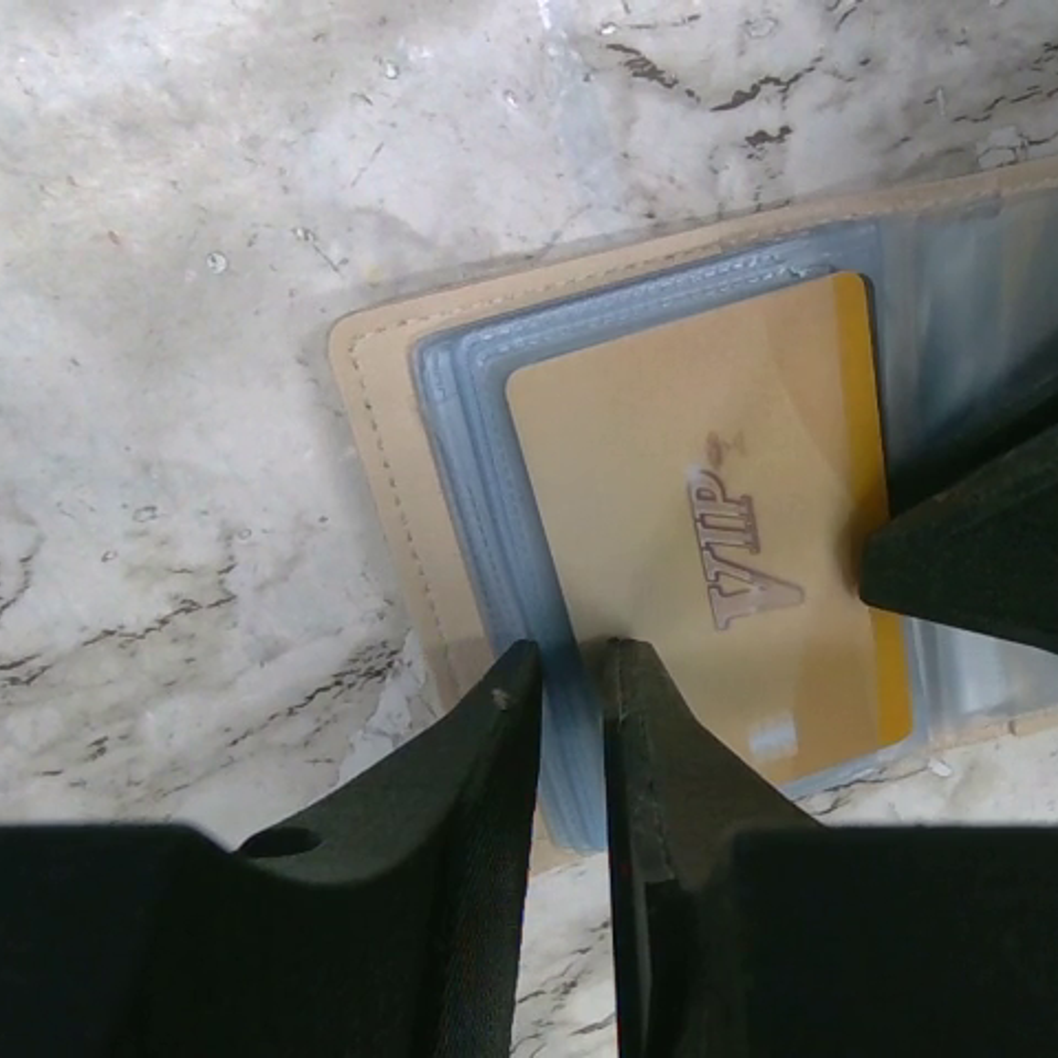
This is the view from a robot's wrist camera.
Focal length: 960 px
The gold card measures 5.4 cm across.
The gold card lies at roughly 14.2 cm from the camera.
